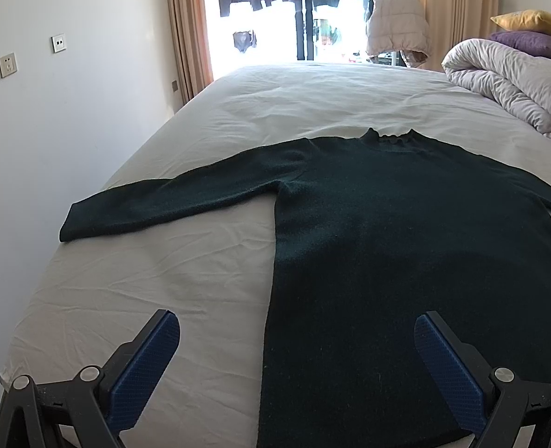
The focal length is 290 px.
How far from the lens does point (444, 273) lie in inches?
11.42

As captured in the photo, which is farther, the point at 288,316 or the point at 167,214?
the point at 167,214

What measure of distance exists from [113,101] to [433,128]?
67.89 inches

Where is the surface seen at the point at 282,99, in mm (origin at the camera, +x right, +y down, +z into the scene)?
(18, -389, 830)

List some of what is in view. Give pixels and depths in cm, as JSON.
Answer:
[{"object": "sweater", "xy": [379, 266], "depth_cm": 30.9}]

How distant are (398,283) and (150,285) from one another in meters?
0.283

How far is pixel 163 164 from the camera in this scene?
533 mm

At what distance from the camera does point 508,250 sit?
0.304 m

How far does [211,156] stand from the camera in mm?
539

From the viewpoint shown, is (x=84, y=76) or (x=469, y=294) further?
(x=84, y=76)

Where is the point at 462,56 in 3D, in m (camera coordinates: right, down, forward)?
(0.978, -0.915, 1.085)

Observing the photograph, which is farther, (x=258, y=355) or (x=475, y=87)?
(x=475, y=87)

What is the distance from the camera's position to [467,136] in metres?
0.622

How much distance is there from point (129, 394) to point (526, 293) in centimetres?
40.5

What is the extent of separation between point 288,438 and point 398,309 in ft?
0.547

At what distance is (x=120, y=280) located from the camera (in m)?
0.311

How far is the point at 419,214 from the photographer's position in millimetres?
374

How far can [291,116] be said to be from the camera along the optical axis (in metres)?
0.698
